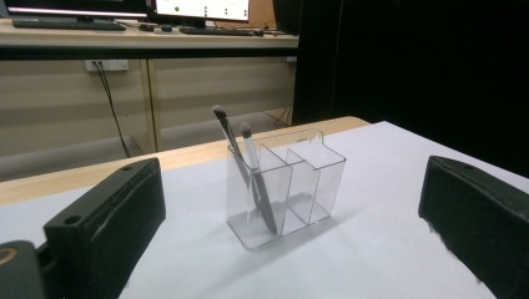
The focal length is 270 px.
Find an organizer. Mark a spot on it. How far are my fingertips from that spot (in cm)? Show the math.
Where the fingertips would meet: pixel (288, 167), depth ≈ 11.4 cm
Organizer: pixel (298, 173), depth ≈ 27.3 cm
Ahead = object depth - fingertip depth = 27.3 - 11.4 = 15.9 cm
Right of the fingertips ≈ 2.4 cm
Down from the fingertips ≈ 1.7 cm
Straight-line distance = √(ahead² + right² + down²) = √(15.9² + 2.4² + 1.7²) = 16.2 cm
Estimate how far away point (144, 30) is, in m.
1.421
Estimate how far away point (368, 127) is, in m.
0.649
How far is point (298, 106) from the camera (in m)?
1.537
